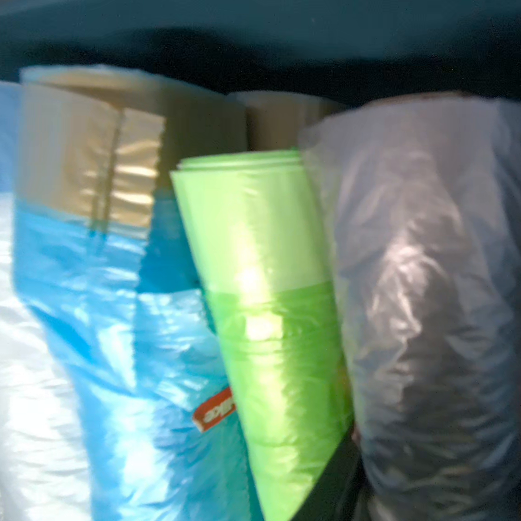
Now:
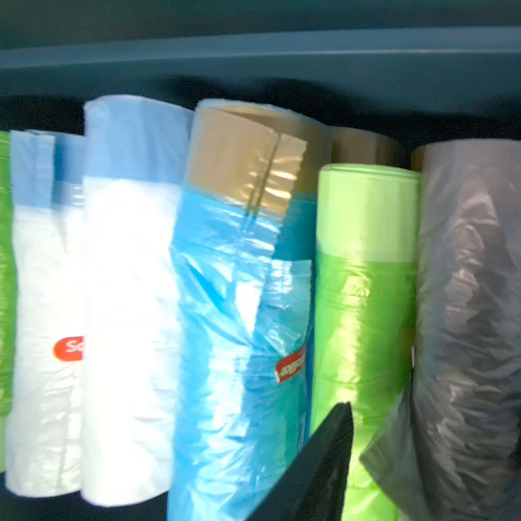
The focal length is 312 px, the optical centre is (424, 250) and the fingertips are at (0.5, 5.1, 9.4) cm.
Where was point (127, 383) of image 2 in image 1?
[33, 435]
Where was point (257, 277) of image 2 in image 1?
[121, 319]
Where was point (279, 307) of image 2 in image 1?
[174, 349]
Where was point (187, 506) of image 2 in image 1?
out of view
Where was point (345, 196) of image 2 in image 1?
[215, 207]
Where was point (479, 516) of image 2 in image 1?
out of view
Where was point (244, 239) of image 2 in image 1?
[94, 269]
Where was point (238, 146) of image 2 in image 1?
[65, 135]
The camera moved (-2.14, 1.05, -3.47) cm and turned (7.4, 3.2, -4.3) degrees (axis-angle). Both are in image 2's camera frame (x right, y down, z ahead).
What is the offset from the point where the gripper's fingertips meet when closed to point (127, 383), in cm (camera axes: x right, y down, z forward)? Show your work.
Same point in image 1: (33, 435)
Lens distortion: small
With the camera's turn undone = (33, 435) rotated by (-7.4, -3.2, 4.3) degrees = (-72, 476)
Parallax in x = -72 − 127 = -199 px
Pixels from centre = -72 − 424 = -496 px
Depth = (focal length × move right − pixels from centre × move ahead) ÷ parallax = (312 × (-2.14) − (-496) × (-3.47)) ÷ (-199) = (-667.68 − 1721.12) ÷ (-199) = -2388.8 ÷ (-199) = 12.0 cm
Right of the camera ≈ -11.5 cm
Down from the camera ≈ 4.8 cm
Offset = (right, down, depth) − fingertips = (-11.5, 4.8, 12.0) − (0.5, 5.1, 9.4) = (-12.0, -0.3, 2.6) cm
Between the fingers? no
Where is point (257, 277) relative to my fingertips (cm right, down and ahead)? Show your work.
Same point in image 1: (121, 319)
Lens distortion: small
With the camera's turn undone = (121, 319) rotated by (-7.4, -3.2, 4.3) degrees = (67, 342)
Parallax in x = 67 − 257 = -190 px
Pixels from centre = 67 − 424 = -357 px
Depth = (focal length × move right − pixels from centre × move ahead) ÷ parallax = (312 × (-2.14) − (-357) × (-3.47)) ÷ (-190) = (-667.68 − 1238.79) ÷ (-190) = -1906.47 ÷ (-190) = 10.0 cm
Right of the camera = (x − centre x) × depth ÷ focal length = (257 − 424) × 10.0 ÷ 312 = -5.4 cm
Down from the camera = (y − centre y) × depth ÷ focal length = (277 − 250) × 10.0 ÷ 312 = 0.9 cm
Offset = (right, down, depth) − fingertips = (-5.4, 0.9, 10.0) − (0.5, 5.1, 9.4) = (-5.9, -4.2, 0.6) cm
Between the fingers? no
